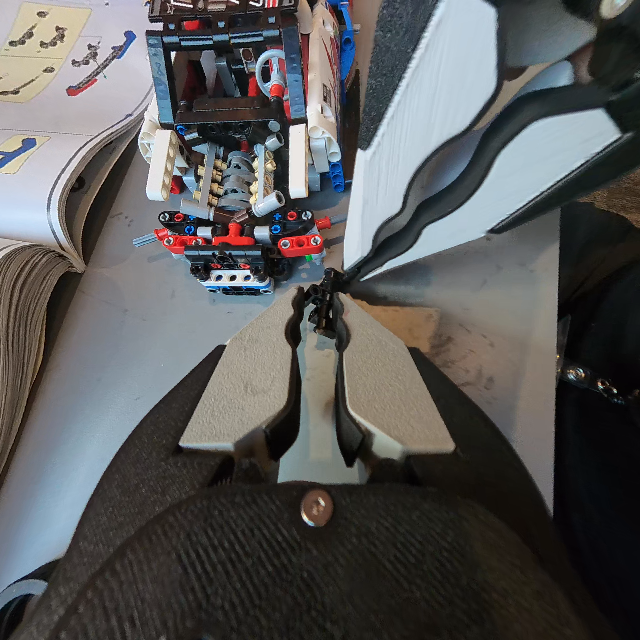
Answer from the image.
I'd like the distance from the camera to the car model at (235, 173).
0.148 meters

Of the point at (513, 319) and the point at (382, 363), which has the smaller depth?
the point at (382, 363)

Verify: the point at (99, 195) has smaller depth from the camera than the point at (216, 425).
no

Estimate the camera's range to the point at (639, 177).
0.915 meters

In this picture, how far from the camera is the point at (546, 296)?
0.151 meters

